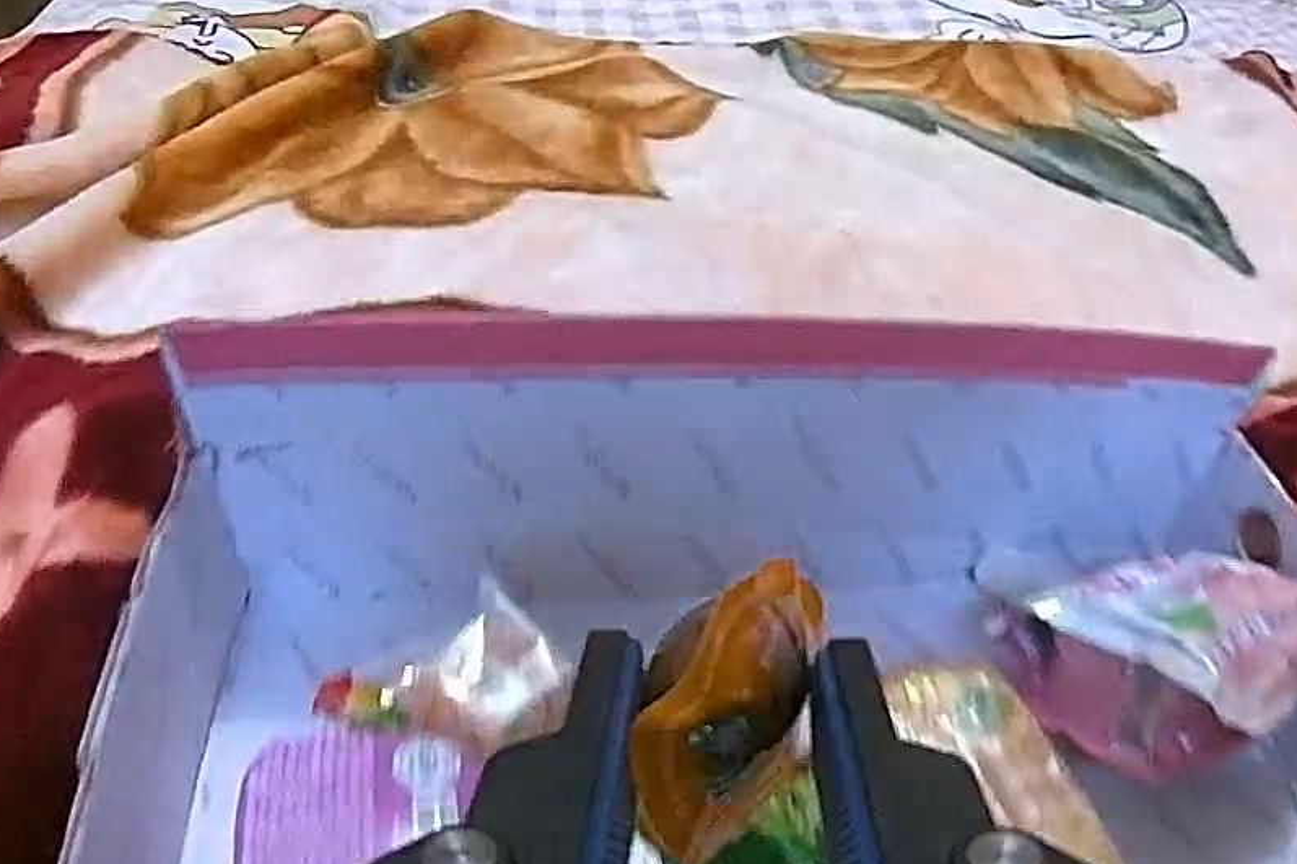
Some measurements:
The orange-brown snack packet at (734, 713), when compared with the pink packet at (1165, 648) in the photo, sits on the left.
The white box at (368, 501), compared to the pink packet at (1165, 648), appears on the left side in the image.
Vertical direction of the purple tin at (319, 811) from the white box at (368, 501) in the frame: down
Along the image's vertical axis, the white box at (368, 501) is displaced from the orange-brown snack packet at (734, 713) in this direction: up.
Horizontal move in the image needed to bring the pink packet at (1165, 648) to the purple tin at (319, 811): left.
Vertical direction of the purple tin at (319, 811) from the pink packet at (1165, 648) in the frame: down
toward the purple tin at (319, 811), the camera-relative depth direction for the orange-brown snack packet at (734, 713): farther
